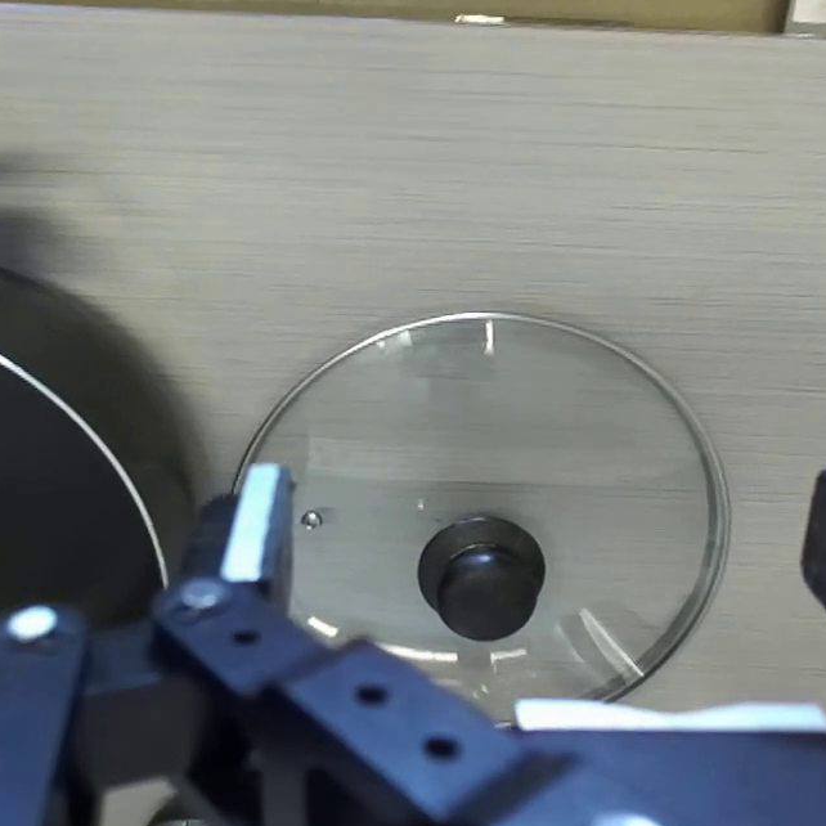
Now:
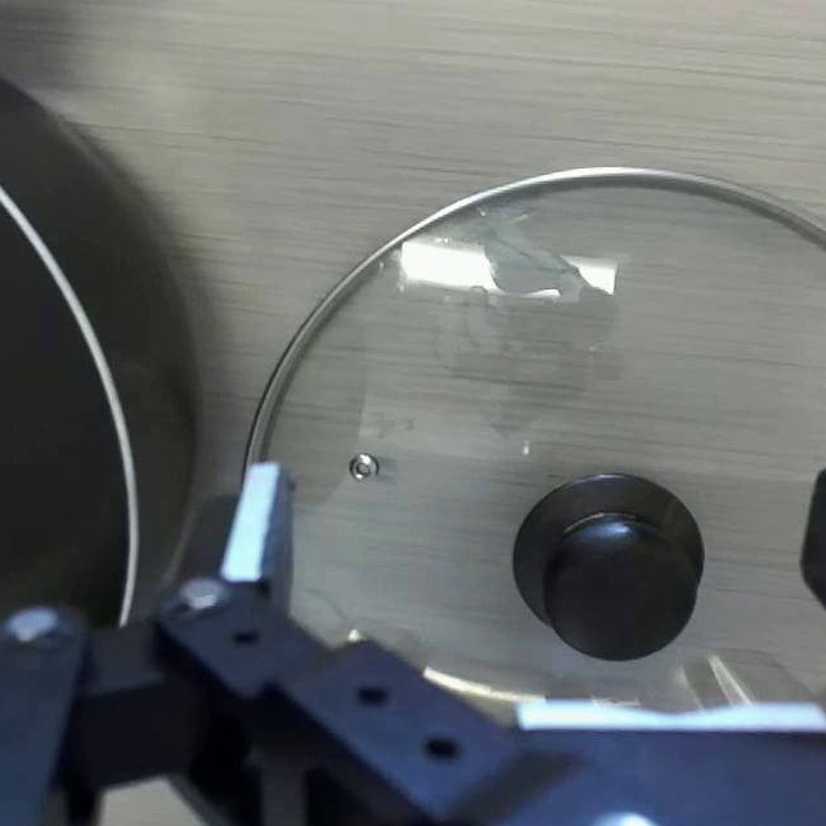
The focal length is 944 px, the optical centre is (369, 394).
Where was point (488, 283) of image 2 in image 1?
[392, 388]
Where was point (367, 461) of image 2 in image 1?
[313, 517]
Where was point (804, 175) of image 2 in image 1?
[600, 307]
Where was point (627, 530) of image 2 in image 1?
[491, 557]
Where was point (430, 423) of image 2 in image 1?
[357, 483]
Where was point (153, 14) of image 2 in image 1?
[140, 222]
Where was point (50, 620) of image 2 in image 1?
on the gripper
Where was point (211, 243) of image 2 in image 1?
[192, 371]
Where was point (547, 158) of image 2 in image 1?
[424, 304]
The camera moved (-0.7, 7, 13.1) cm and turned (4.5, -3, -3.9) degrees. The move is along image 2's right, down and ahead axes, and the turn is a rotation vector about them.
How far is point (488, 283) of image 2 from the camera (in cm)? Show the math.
Match in image 1: (392, 388)
Lens distortion: small
With the camera's turn undone = (392, 388) rotated by (-4.5, 3, 3.9) degrees = (440, 466)
Shift in y = 466 - 283 = 183 px
Pixels from centre = 466 - 394 = 72 px
Depth = (focal length * move down - pixels from centre * move ahead) / shift = (944 * 7 - 72 * 13.1) / 183 = (6608 - 943.2) / 183 = 5664.8 / 183 = 31.0 cm
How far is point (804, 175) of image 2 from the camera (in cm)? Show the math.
Match in image 1: (600, 307)
Lens distortion: small
With the camera's turn undone = (600, 307) rotated by (-4.5, 3, 3.9) degrees = (655, 398)
Shift in y = 398 - 175 = 223 px
Pixels from centre = 398 - 394 = 4 px
Depth = (focal length * move down - pixels from centre * move ahead) / shift = (944 * 7 - 4 * 13.1) / 223 = (6608 - 52.4) / 223 = 6555.6 / 223 = 29.4 cm
